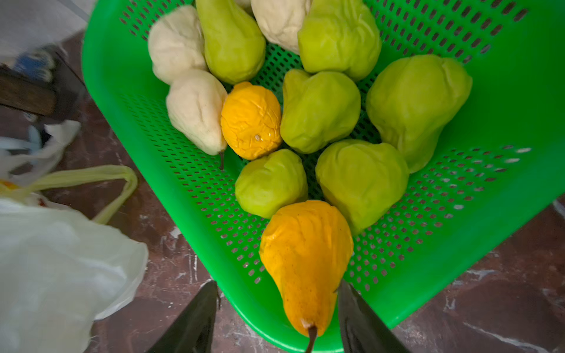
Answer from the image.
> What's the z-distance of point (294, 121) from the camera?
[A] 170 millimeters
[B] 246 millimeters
A
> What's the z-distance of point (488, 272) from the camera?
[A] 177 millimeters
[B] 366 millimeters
A
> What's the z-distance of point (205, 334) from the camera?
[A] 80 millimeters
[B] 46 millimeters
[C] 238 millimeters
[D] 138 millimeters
A
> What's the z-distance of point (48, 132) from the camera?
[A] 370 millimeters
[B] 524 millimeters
A
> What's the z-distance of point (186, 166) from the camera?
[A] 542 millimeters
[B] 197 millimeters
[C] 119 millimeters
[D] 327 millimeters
B
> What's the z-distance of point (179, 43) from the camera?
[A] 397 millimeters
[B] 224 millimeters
B
